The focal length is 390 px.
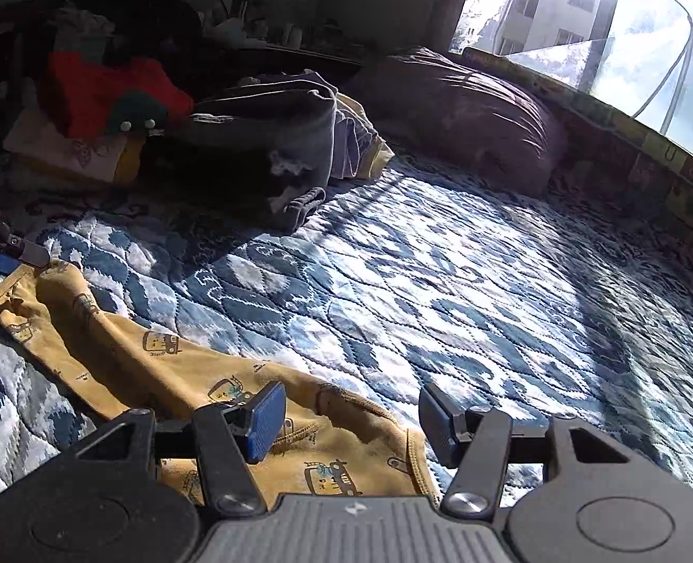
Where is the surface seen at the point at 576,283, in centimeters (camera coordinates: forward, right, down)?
(60.1, 40.3, 0.0)

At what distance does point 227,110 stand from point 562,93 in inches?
54.44

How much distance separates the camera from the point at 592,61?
1.15 m

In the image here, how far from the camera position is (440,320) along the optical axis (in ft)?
1.26

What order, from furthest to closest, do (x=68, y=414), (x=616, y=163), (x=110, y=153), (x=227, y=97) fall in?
1. (x=616, y=163)
2. (x=227, y=97)
3. (x=110, y=153)
4. (x=68, y=414)

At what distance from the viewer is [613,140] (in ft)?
3.91

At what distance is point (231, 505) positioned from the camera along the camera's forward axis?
54mm

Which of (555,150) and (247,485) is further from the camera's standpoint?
(555,150)

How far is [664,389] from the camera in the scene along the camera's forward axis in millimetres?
393

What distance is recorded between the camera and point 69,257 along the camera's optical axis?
313mm

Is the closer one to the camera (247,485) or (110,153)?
(247,485)

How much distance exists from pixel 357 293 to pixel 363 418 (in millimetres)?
160

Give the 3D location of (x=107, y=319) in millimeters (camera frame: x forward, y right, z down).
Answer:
(244, -173, 26)

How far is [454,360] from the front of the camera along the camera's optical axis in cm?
33.9

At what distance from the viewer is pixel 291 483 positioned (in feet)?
0.67

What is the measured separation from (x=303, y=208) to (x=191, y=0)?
1.50m

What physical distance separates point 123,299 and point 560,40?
1.74 meters

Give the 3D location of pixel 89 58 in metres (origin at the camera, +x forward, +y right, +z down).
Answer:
(0.859, -0.786, -0.693)

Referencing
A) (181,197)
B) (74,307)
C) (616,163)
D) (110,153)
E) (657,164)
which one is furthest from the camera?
(616,163)

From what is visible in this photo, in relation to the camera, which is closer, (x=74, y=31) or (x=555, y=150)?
(x=74, y=31)

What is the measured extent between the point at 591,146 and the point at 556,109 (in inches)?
8.01

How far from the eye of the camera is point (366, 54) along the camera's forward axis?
163.6 centimetres

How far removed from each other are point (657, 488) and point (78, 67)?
0.61 metres
